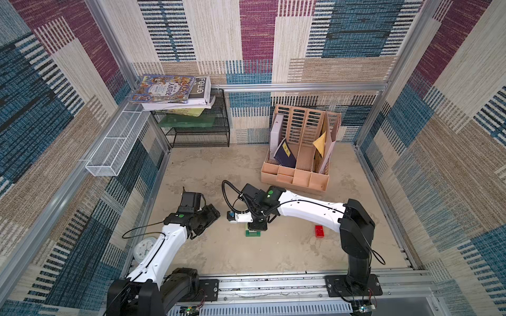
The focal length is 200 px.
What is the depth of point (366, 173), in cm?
111.9
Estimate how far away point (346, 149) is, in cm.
121.8
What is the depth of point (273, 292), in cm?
74.7
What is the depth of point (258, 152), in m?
1.193
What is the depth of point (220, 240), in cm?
87.3
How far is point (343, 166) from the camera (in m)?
1.129
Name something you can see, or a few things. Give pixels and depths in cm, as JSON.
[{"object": "yellow envelope", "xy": [319, 144], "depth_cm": 88.0}, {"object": "pale pink folder in organizer", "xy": [324, 169], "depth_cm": 95.2}, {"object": "dark purple book", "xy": [284, 155], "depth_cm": 104.3}, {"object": "black wire shelf rack", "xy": [210, 126], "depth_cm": 95.2}, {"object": "pink desk file organizer", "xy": [302, 141], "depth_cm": 118.0}, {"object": "white book in organizer", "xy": [276, 131], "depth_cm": 99.2}]
